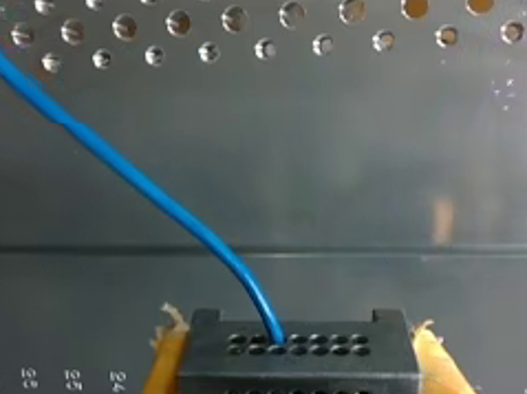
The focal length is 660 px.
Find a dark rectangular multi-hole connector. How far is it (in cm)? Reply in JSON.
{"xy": [340, 373], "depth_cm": 11.2}
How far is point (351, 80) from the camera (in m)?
0.22
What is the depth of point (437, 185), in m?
0.23
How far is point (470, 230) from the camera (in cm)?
22.7
